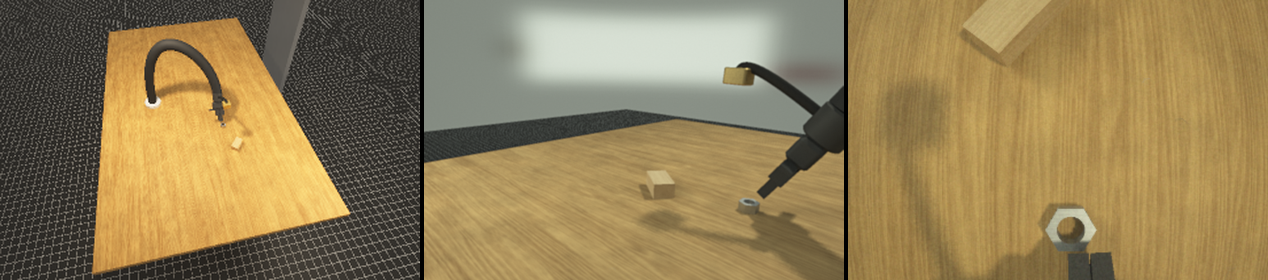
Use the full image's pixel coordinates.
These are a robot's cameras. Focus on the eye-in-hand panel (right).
In the tool frame, the up-or-down offset from the tool line to the block is 4.6 inches up.
With the gripper as reference, the block sits to the left.
Taken left-right from the claw, the nut is located 0.4 inches left.
